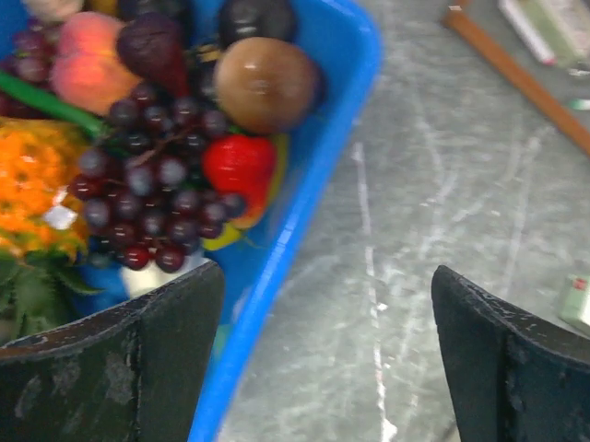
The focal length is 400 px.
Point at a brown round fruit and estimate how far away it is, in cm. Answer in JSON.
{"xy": [265, 83], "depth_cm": 28.7}
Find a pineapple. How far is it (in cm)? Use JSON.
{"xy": [10, 184], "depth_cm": 25.0}
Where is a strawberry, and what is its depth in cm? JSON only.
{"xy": [241, 165], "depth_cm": 30.6}
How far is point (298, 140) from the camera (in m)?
0.368
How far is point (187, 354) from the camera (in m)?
0.114
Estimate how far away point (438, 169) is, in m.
0.452
